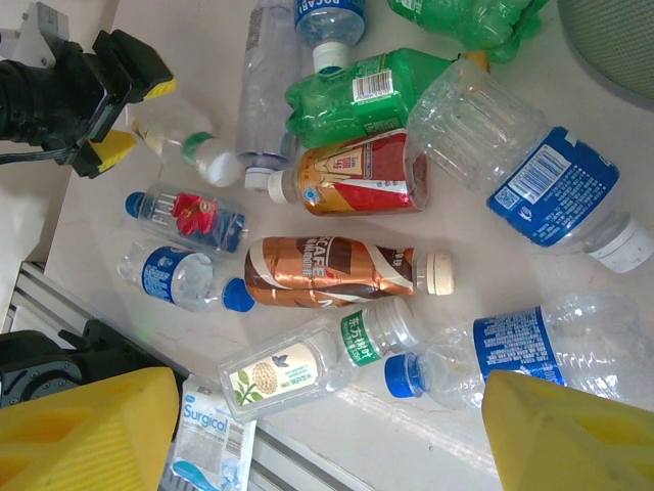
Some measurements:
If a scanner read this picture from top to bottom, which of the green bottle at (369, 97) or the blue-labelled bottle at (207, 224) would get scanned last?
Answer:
the blue-labelled bottle
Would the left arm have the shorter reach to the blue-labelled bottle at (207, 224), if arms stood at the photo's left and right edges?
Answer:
yes
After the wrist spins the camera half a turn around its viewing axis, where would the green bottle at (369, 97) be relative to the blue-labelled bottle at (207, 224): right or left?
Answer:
left
